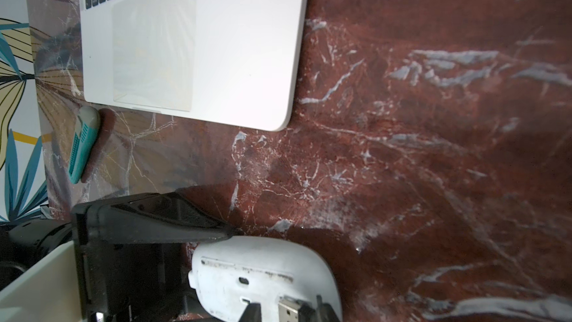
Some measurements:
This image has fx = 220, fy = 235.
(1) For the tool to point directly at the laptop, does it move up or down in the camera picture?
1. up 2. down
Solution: 1
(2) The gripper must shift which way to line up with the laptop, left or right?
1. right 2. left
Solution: 2
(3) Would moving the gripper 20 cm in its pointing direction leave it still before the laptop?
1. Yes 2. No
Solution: 2
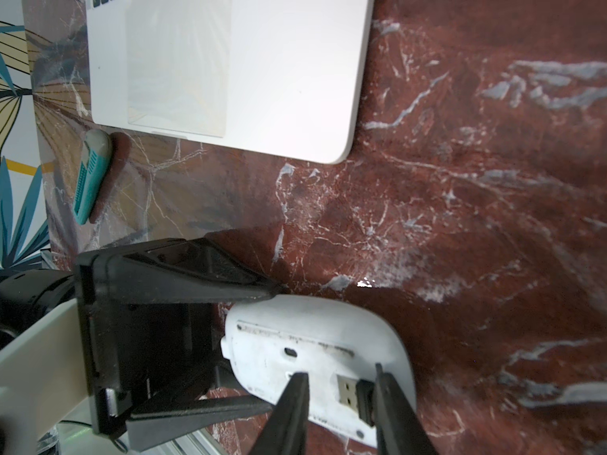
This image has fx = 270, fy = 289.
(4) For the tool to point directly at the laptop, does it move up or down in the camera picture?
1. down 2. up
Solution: 2
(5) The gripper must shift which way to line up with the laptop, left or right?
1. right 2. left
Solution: 2
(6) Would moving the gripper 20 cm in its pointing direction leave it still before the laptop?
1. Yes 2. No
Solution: 2
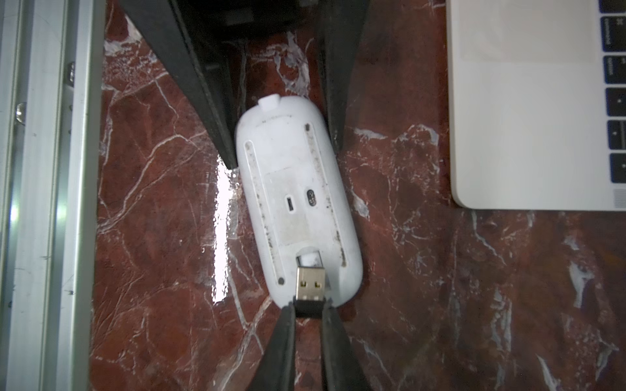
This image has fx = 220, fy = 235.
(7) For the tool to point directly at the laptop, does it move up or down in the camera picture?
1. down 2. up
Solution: 2
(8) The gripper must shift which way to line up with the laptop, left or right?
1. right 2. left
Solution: 1
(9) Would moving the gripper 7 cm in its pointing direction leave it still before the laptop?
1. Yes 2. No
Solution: 1
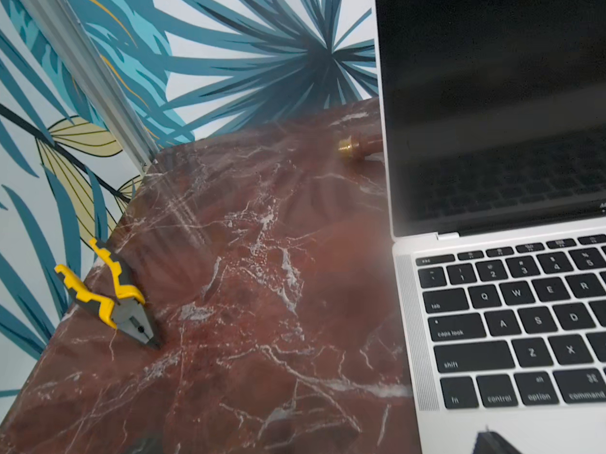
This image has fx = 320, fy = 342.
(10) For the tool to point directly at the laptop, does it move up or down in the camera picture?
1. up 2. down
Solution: 1
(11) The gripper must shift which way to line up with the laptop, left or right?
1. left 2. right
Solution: 2
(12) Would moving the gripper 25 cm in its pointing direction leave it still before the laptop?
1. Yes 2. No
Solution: 2
